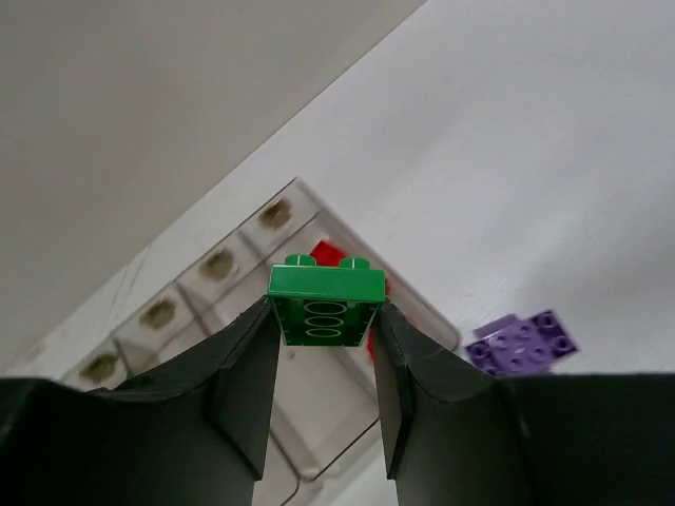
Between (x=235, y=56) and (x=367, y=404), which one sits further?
(x=235, y=56)

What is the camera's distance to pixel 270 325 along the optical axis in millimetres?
126

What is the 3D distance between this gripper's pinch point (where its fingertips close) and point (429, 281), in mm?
264

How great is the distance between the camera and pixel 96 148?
406 mm

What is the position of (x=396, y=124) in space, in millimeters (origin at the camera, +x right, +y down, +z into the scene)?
(67, -161, 494)

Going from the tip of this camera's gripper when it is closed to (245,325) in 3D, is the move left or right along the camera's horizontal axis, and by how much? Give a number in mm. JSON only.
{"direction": "left", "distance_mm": 20}

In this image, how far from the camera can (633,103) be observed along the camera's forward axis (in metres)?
0.42

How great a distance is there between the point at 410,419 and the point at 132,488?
0.04 metres

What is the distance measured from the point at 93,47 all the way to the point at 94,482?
0.42 metres

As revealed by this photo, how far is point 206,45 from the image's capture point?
0.41m

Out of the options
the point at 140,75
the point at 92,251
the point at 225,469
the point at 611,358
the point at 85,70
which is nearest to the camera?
the point at 225,469

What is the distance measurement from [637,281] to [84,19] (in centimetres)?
51.1

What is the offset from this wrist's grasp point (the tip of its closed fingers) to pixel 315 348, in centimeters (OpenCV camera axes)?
(-1.8, 7.0, 24.9)

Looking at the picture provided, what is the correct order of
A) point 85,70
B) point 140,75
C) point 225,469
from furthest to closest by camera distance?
point 140,75 → point 85,70 → point 225,469

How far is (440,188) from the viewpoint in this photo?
43.9 centimetres

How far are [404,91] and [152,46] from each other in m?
0.29

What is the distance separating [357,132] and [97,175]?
0.29m

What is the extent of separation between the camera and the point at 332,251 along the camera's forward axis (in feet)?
1.37

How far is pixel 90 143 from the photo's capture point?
40.0 cm

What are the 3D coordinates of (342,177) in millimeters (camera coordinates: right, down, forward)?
(2, -95, 481)

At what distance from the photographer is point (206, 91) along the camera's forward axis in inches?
17.53

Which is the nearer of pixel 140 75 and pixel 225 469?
pixel 225 469

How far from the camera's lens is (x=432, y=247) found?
16.20 inches

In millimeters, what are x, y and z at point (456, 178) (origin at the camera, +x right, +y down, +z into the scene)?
(123, -85, 439)

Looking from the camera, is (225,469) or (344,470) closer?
(225,469)

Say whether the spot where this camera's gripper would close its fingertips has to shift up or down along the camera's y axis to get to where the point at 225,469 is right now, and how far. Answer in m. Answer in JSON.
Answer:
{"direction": "down", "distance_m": 0.024}

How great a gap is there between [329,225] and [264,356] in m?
0.35
